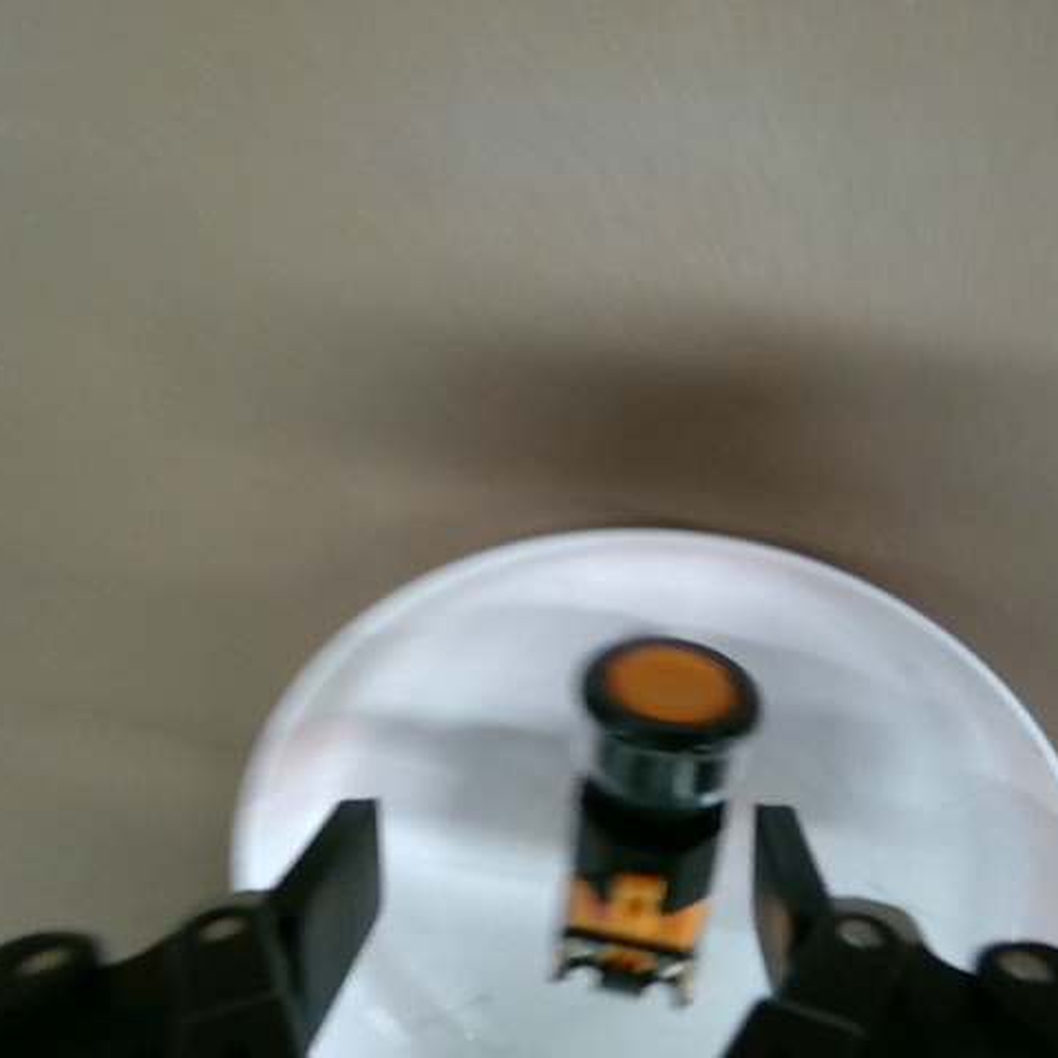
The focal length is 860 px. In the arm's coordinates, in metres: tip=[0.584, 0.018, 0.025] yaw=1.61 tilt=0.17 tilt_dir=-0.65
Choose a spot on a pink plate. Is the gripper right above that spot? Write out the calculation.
Pink plate: at (469, 659)
Where the gripper would land: (572, 842)
Gap right in the image ≈ -0.024 m
Gap up in the image ≈ 0.030 m
Image right, in the arm's axes = (cos(yaw), sin(yaw)) = (cos(1.61), sin(1.61)) = (-0.039, 0.999)
Image up, in the arm's axes = (-sin(yaw), cos(yaw)) = (-0.999, -0.039)
Move = gap right × image right + gap up × image up = -0.024 × (-0.039, 0.999) + 0.030 × (-0.999, -0.039) = (-0.029, -0.025) m
Target = tip + move = (0.584, 0.018) + (-0.029, -0.025) = (0.555, -0.007) m
Length of the move = √((-0.029)² + (-0.025)²) = 0.038 m
Lined up (within 0.02 m)? 0.038 ≥ 0.02, so no
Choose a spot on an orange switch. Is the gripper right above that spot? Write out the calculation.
Orange switch: at (663, 816)
Where the gripper would land: (572, 842)
Gap right in the image ≈ 0.018 m
Gap up in the image ≈ 0.013 m
Image right, in the arm's axes = (cos(yaw), sin(yaw)) = (cos(1.61), sin(1.61)) = (-0.039, 0.999)
Image up, in the arm's axes = (-sin(yaw), cos(yaw)) = (-0.999, -0.039)
Move = gap right × image right + gap up × image up = 0.018 × (-0.039, 0.999) + 0.013 × (-0.999, -0.039) = (-0.014, 0.017) m
Target = tip + move = (0.584, 0.018) + (-0.014, 0.017) = (0.570, 0.035) m
Length of the move = √((-0.014)² + 0.017²) = 0.022 m
Lined up (within 0.02 m)? 0.022 ≥ 0.02, so no
